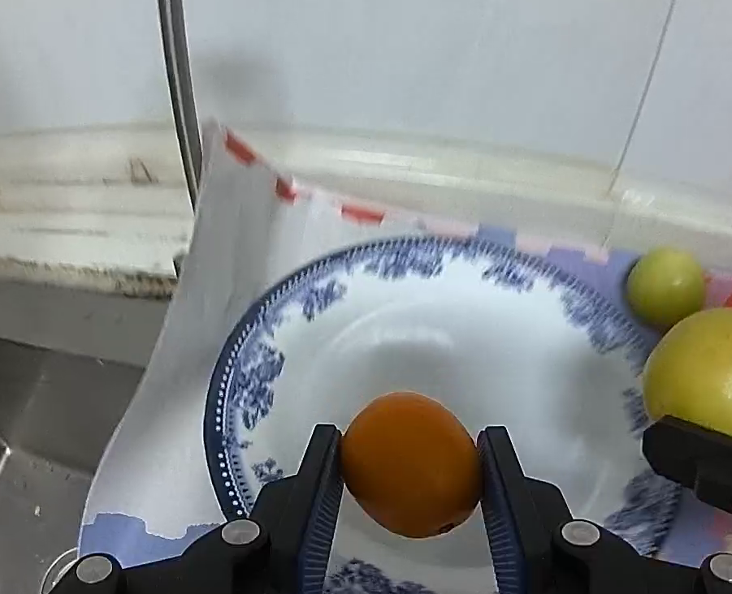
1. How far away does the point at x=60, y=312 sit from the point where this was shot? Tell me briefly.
About 278 millimeters from the camera.
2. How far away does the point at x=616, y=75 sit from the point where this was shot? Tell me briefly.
About 229 millimeters from the camera.
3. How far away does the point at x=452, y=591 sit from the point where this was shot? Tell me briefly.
About 155 millimeters from the camera.
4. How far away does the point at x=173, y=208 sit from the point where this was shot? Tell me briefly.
About 310 millimeters from the camera.
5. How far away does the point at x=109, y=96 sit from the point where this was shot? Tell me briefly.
About 276 millimeters from the camera.
